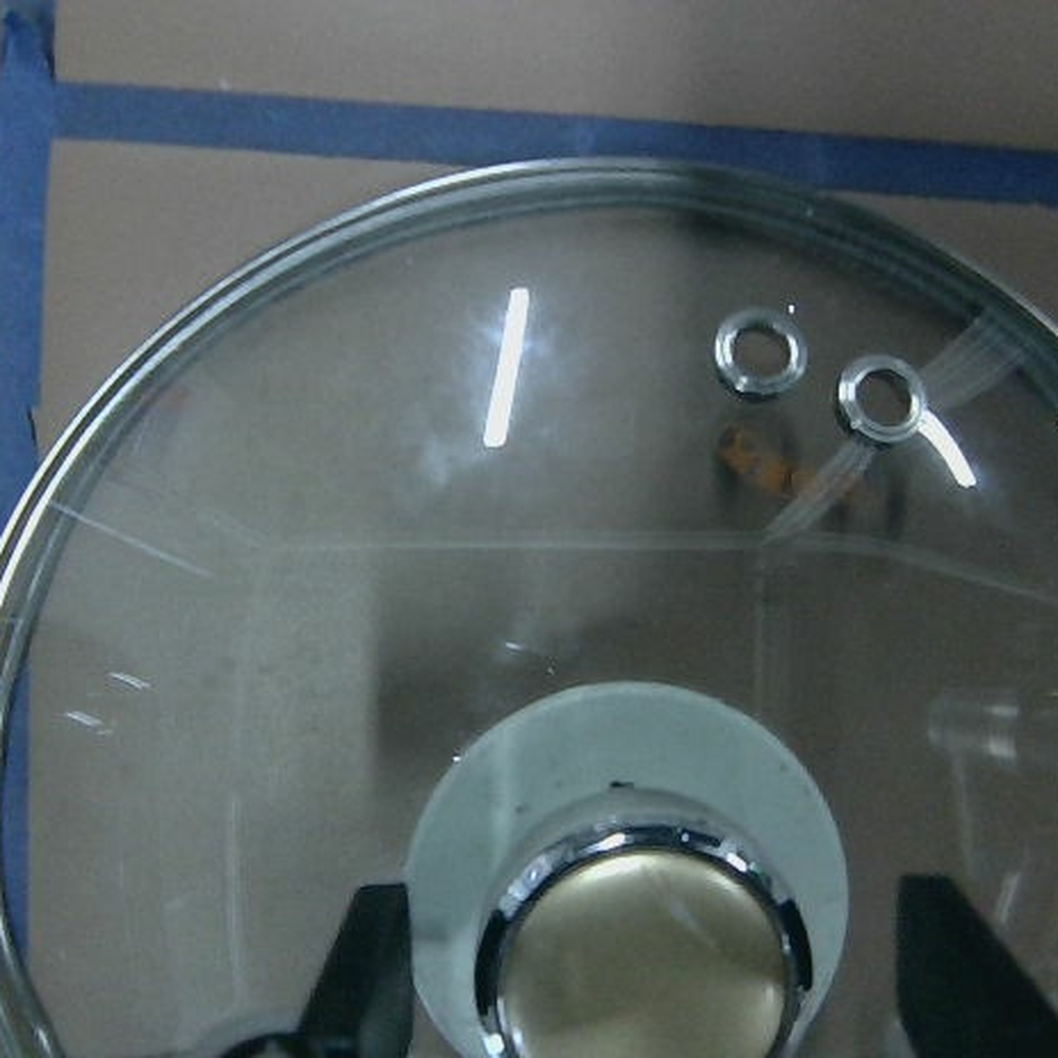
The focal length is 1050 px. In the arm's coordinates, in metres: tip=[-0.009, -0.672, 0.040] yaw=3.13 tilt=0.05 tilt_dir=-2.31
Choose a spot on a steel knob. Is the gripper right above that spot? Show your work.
Steel knob: at (635, 961)
Going straight down, the gripper lands at: (648, 929)
Offset right in the image ≈ -0.004 m
Offset up in the image ≈ 0.005 m, after correcting for the viewing angle (in raw pixels, the point is below the landing spot)
Image right, in the arm's axes = (cos(yaw), sin(yaw)) = (cos(3.13), sin(3.13)) = (-1.000, 0.012)
Image up, in the arm's axes = (-sin(yaw), cos(yaw)) = (-0.012, -1.000)
Move = offset right * image right + offset up * image up = -0.004 * (-1.000, 0.012) + 0.005 * (-0.012, -1.000) = (0.004, -0.005) m
New position = tip + move = (-0.009, -0.672) + (0.004, -0.005) = (-0.005, -0.677) m
Distance to move = sqrt(0.004^2 + (-0.005)^2) = 0.006 m
Lined up (within 0.02 m)? 0.006 < 0.02, so yes
